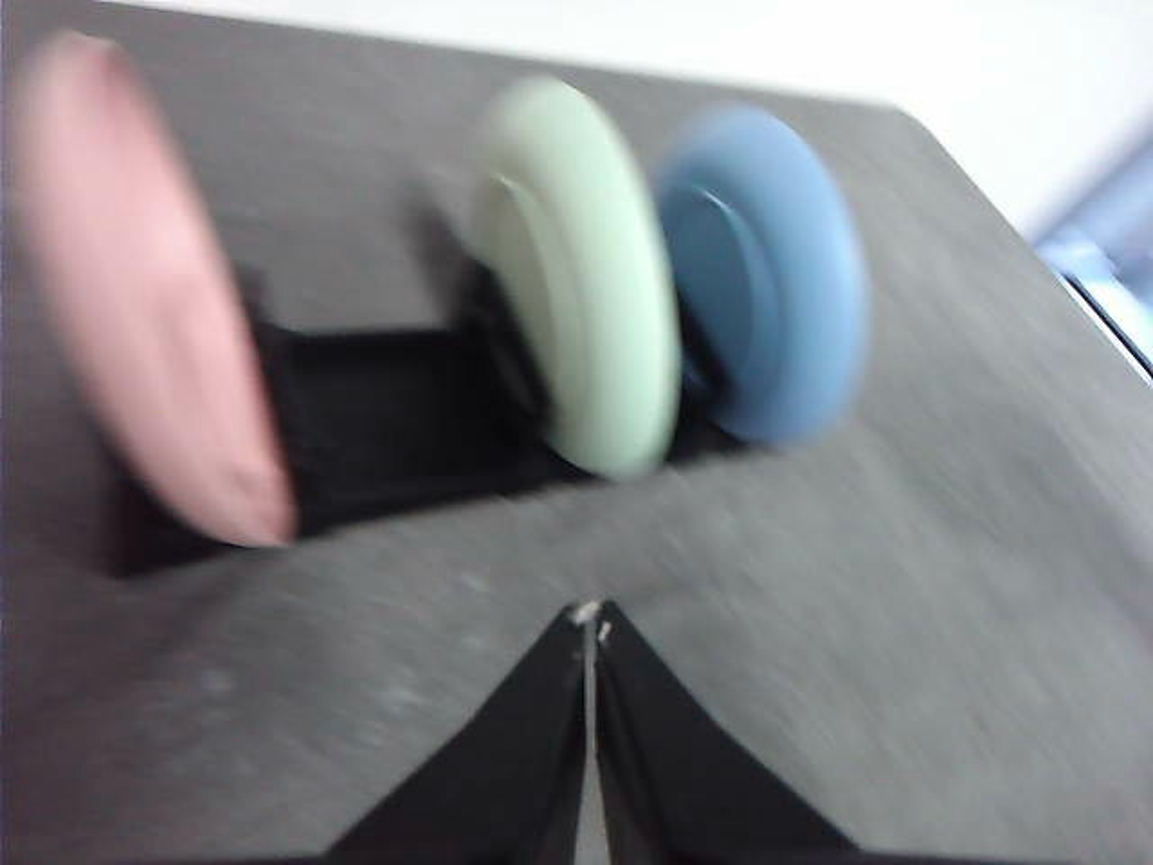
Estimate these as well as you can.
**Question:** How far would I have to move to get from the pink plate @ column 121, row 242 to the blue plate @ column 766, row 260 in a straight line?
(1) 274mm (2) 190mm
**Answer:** 1

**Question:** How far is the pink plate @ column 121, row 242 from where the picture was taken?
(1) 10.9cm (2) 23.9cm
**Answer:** 2

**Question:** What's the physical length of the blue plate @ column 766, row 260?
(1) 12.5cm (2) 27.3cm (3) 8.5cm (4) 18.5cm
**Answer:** 4

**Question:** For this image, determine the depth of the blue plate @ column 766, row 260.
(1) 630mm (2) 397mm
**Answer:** 2

